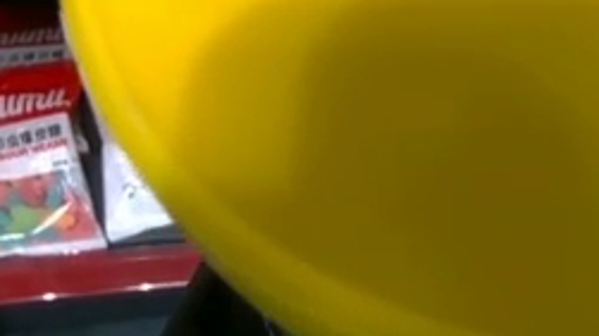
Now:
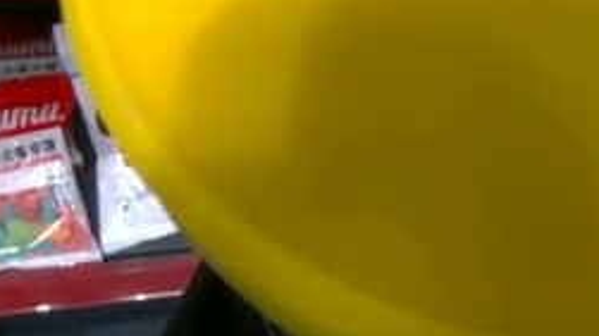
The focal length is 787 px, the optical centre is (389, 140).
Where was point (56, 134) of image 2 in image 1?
[62, 120]
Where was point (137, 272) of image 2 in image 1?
[142, 261]
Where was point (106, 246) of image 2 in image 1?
[110, 234]
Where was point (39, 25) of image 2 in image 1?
[46, 13]
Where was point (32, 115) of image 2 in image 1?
[38, 101]
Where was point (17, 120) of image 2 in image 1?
[23, 105]
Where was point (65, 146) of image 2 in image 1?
[71, 132]
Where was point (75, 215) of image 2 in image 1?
[79, 202]
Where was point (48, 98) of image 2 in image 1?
[54, 85]
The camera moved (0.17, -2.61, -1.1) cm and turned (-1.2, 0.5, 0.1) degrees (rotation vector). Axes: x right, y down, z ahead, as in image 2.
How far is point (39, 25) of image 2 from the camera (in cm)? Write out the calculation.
Match in image 1: (46, 13)
Lens distortion: small
Corrected for the turn = (46, 13) rotated by (1.2, -0.5, -0.1) degrees = (36, -4)
Disparity in y = -4 − 25 = -29 px
Pixels from centre = -4 − 140 = -144 px
Depth = (focal length × move down − pixels from centre × move ahead) ÷ disparity = (787 × (-2.61) − (-144) × (-1.1)) ÷ (-29) = (-2054.07 − 158.4) ÷ (-29) = -2212.47 ÷ (-29) = 76.3 cm
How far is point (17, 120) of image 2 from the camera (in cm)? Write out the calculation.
Match in image 1: (23, 105)
Lens distortion: small
Corrected for the turn = (23, 105) rotated by (1.2, -0.5, -0.1) degrees = (14, 89)
Disparity in y = 89 − 120 = -31 px
Pixels from centre = 89 − 140 = -51 px
Depth = (focal length × move down − pixels from centre × move ahead) ÷ disparity = (787 × (-2.61) − (-51) × (-1.1)) ÷ (-31) = (-2054.07 − 56.1) ÷ (-31) = -2110.17 ÷ (-31) = 68.1 cm
